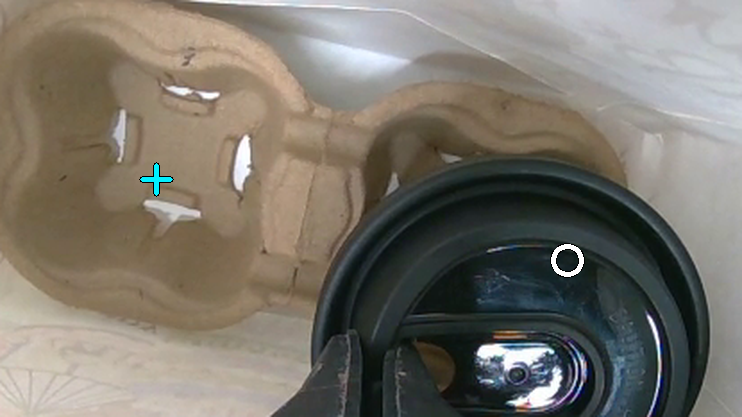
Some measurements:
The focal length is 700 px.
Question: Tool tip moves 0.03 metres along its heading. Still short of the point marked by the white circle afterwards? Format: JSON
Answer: {"value": false}

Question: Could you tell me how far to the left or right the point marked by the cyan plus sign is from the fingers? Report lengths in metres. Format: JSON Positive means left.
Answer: {"left_m": 0.088}

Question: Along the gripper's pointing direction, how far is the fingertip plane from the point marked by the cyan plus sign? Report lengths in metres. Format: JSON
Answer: {"value_m": 0.117}

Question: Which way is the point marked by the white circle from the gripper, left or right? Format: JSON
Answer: {"value": "right"}

